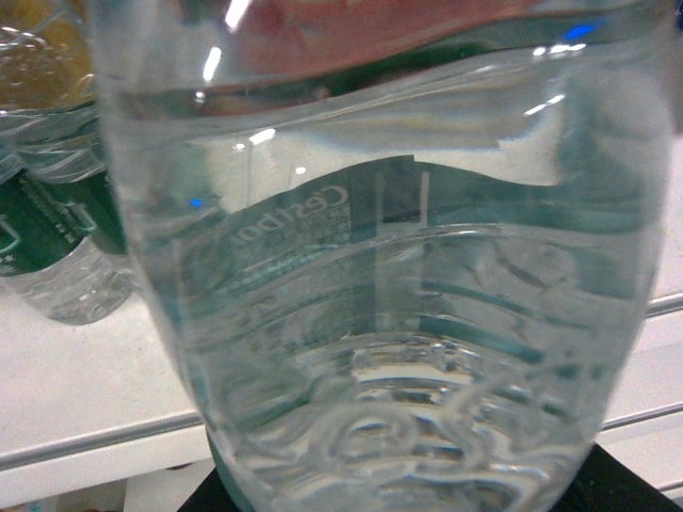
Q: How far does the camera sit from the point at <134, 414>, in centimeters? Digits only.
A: 25.1
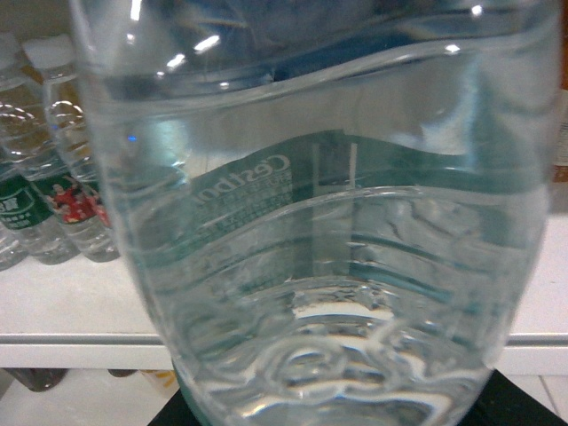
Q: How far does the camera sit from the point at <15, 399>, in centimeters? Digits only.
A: 61.4
